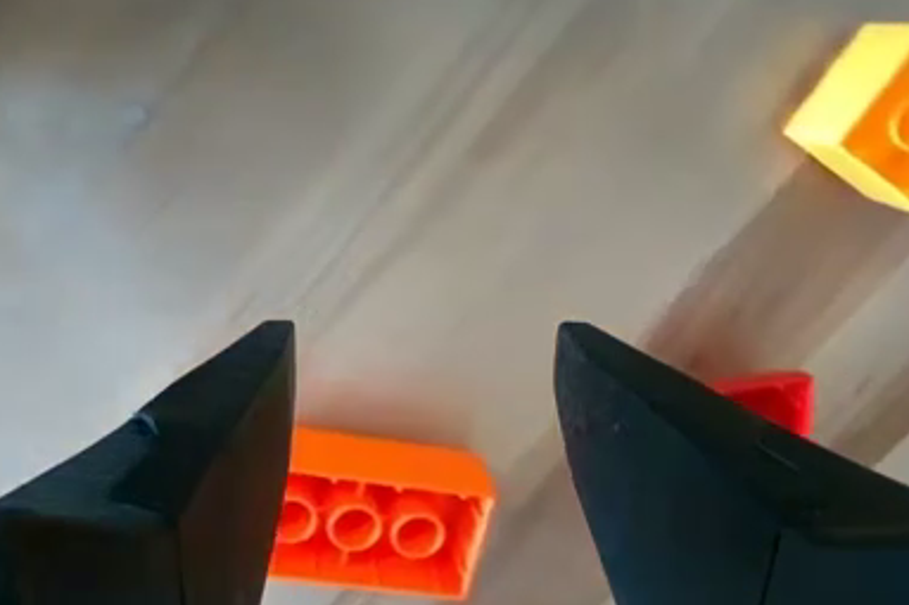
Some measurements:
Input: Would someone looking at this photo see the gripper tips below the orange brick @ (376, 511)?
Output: No.
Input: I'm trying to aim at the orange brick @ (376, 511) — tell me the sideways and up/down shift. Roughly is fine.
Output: 8 mm to the left and 75 mm down, roughly.
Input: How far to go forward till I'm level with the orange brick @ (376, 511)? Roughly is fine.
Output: About 58 mm, forward only.
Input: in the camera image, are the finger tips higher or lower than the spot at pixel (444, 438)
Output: The finger tips are higher in the camera image.
